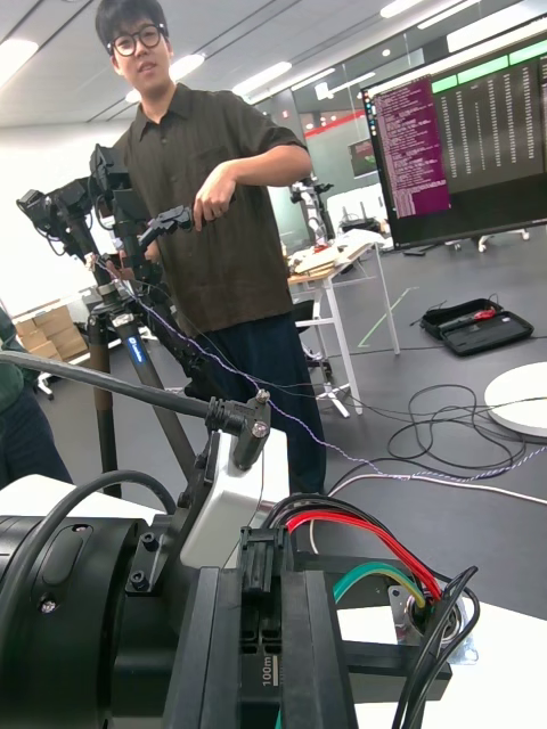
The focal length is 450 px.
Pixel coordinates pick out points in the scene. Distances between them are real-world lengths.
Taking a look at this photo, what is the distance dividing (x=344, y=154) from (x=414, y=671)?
529.2cm

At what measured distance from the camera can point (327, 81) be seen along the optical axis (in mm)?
4854

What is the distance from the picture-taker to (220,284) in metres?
1.338

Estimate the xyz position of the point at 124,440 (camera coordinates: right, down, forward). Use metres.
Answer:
(-0.879, 0.460, 2.763)

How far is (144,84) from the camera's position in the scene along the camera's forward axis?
1.149 meters

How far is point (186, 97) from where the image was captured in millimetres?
1201

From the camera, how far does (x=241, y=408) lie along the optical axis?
144 mm

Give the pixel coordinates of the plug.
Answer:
(263, 547)

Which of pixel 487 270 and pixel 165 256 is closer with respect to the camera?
pixel 165 256

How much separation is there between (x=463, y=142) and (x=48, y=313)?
4094 millimetres

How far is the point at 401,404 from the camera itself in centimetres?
215.5

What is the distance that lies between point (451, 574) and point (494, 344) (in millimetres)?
1486

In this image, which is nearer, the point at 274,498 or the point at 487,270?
the point at 274,498

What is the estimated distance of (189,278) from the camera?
1.342m

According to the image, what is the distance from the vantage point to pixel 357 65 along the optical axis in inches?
186.67

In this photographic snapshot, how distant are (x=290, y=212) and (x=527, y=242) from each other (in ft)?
7.430

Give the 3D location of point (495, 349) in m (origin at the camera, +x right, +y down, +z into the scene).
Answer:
(1.206, -0.089, 2.358)

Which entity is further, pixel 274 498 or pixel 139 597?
pixel 139 597
